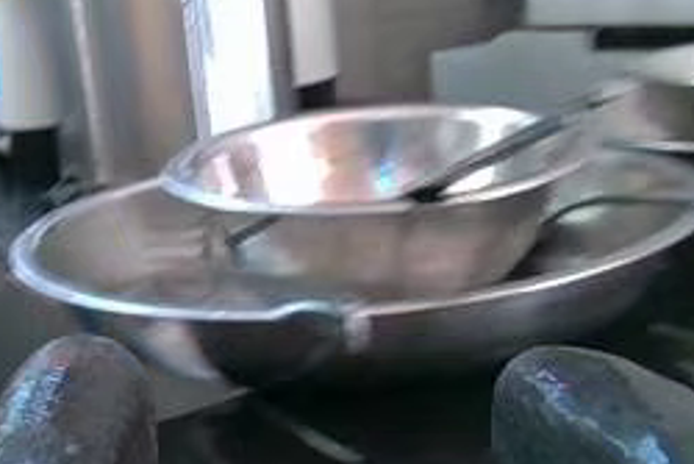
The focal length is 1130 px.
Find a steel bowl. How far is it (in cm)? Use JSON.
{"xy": [317, 176], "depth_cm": 36.7}
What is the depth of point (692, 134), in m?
0.386
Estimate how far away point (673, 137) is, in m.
0.393
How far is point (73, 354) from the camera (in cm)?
9.6
